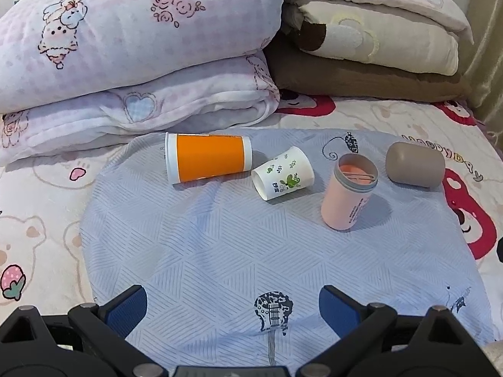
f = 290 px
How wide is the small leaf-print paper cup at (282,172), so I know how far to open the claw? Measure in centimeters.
Best guess: 5.9 centimeters.

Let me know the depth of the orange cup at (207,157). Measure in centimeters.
About 43.3 centimeters from the camera.

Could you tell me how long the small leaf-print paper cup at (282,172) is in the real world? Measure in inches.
I'd put the small leaf-print paper cup at (282,172) at 3.7 inches.

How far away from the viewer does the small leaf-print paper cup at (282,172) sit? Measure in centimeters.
Maybe 41.3 centimeters.

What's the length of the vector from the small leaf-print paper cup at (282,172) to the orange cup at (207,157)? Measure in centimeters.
Looks like 11.6 centimeters.

